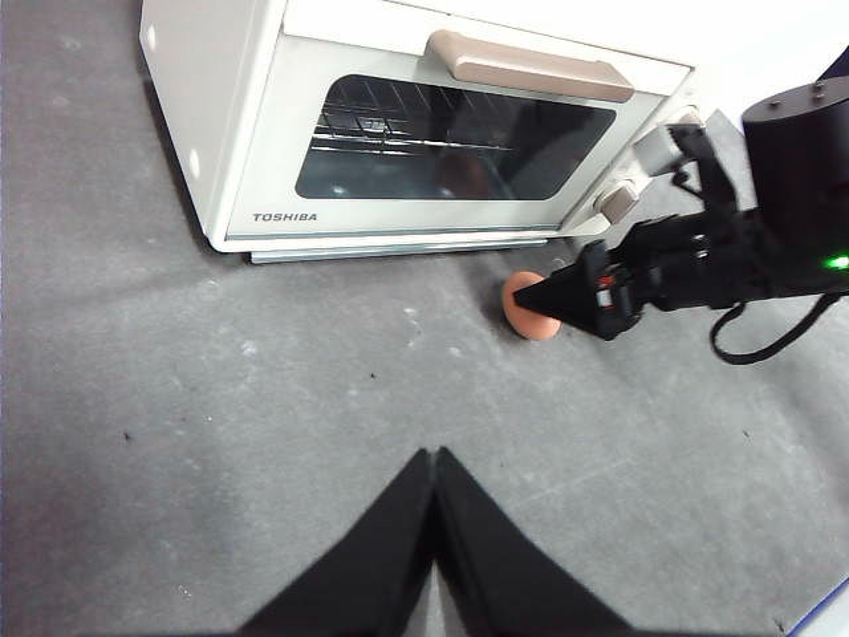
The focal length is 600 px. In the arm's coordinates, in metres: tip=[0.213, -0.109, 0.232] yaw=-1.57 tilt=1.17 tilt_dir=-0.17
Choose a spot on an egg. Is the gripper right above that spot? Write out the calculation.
Egg: at (533, 325)
Spot straight below the gripper: below the image
Offset right in the image ≈ 0.156 m
Offset up in the image ≈ 0.260 m
Image right, in the arm's axes = (cos(yaw), sin(yaw)) = (cos(-1.57), sin(-1.57)) = (0.001, -1.000)
Image up, in the arm's axes = (-sin(yaw), cos(yaw)) = (1.000, 0.001)
Move = offset right × image right + offset up × image up = 0.156 × (0.001, -1.000) + 0.260 × (1.000, 0.001) = (0.260, -0.156) m
New position = tip + move = (0.213, -0.109) + (0.260, -0.156) = (0.473, -0.265) m
Length of the move = √(0.260² + (-0.156)²) = 0.303 m
Lined up (within 0.02 m)? 0.303 ≥ 0.02, so no
